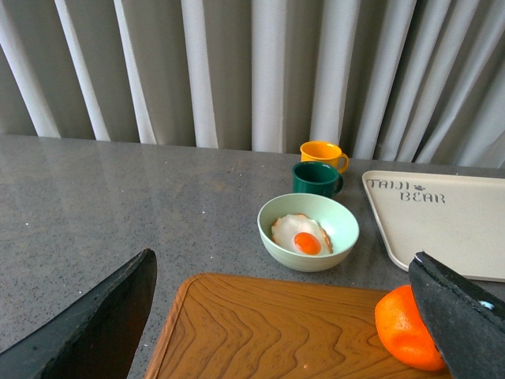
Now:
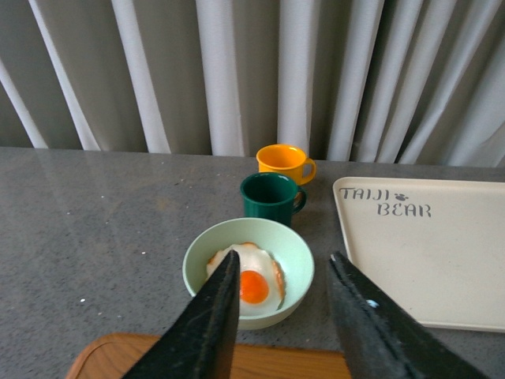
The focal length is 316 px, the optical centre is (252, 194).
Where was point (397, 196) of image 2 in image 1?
[416, 187]
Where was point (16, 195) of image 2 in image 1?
[93, 176]
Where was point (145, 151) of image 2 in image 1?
[195, 146]
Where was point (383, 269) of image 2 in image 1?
[408, 239]
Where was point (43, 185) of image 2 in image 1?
[114, 169]
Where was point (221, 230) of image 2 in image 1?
[280, 201]
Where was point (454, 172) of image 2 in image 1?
[464, 171]
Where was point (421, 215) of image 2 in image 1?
[437, 201]
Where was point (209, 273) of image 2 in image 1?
[274, 232]
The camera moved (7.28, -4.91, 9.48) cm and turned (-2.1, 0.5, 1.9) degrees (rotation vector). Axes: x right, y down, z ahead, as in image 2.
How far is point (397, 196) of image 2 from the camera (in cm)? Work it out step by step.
Match in image 1: (416, 187)
Lens distortion: small
Corrected for the turn = (416, 187) rotated by (2.1, -0.5, -1.9) degrees = (412, 170)
Shift in y = 170 - 196 = -26 px
Pixels from centre = 170 - 194 = -24 px
Depth = (focal length · move down - pixels from centre · move ahead) / shift = (316 · (-4.91) - (-24) · 9.48) / (-26) = (-1551.56 - (-227.52)) / (-26) = -1324.04 / (-26) = 50.9 cm
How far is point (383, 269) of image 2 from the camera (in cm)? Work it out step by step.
Match in image 1: (408, 239)
Lens distortion: small
Corrected for the turn = (408, 239) rotated by (2.1, -0.5, -1.9) degrees = (405, 222)
Shift in y = 222 - 269 = -47 px
Pixels from centre = 222 - 194 = 28 px
Depth = (focal length · move down - pixels from centre · move ahead) / shift = (316 · (-4.91) - 28 · 9.48) / (-47) = (-1551.56 - 265.44) / (-47) = -1817 / (-47) = 38.7 cm
